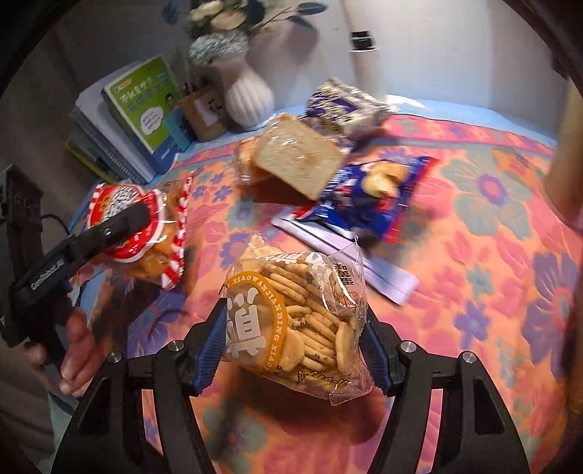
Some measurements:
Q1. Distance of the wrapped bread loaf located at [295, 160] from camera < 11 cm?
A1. No.

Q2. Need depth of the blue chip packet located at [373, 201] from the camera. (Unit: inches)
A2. About 5.8 in.

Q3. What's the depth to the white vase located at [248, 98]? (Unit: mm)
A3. About 337 mm.

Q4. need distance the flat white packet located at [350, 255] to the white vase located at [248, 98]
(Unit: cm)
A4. About 36.4 cm.

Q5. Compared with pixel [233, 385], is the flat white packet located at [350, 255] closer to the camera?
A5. Yes.

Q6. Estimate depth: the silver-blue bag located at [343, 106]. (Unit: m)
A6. About 0.218 m.

